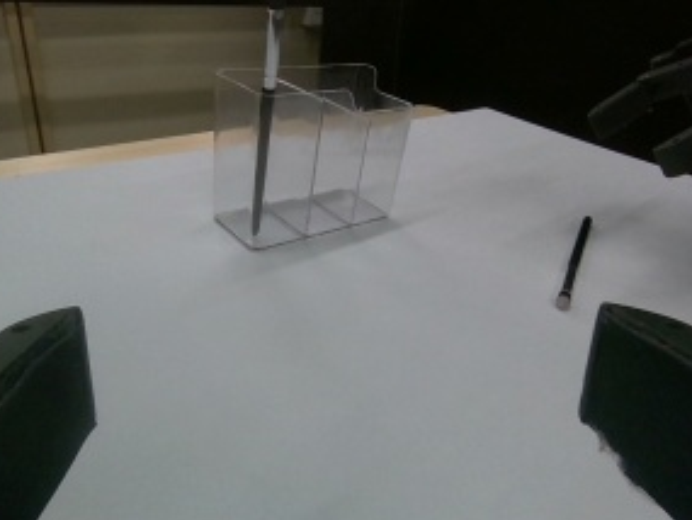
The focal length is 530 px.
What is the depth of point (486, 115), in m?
0.691
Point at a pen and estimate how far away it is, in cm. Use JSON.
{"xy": [586, 224], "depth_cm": 41.6}
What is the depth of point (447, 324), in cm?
30.0
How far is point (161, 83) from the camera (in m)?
1.557
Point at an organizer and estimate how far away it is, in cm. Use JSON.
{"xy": [338, 122], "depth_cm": 32.7}
